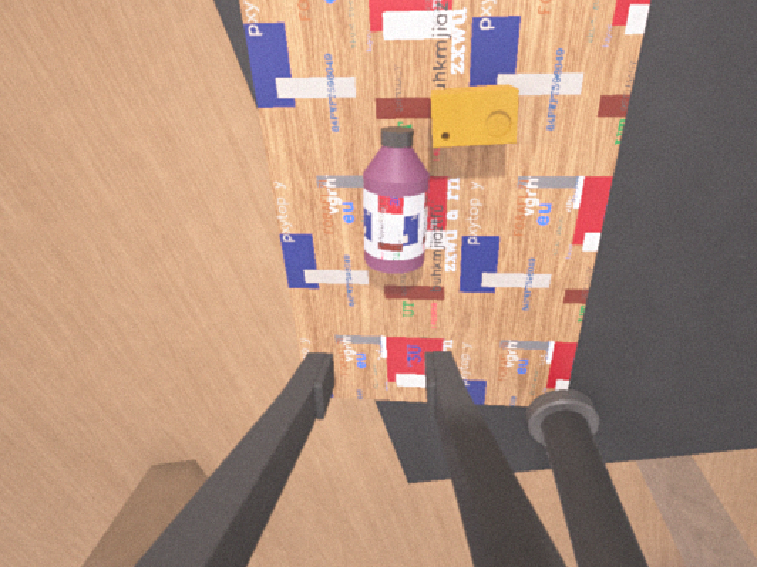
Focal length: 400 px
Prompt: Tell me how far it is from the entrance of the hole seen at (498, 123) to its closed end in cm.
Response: Approximately 0.4 cm.

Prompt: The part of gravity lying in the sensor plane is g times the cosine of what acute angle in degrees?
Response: Approximately 58°.

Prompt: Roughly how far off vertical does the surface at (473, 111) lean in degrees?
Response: Approximately 90°.

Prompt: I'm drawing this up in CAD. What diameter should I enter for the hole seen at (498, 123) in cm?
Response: Approximately 2.1 cm.

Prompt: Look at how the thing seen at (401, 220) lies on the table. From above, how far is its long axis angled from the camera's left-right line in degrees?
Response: Approximately 90°.

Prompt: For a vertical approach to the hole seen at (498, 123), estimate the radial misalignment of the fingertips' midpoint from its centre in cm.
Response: Approximately 7.8 cm.

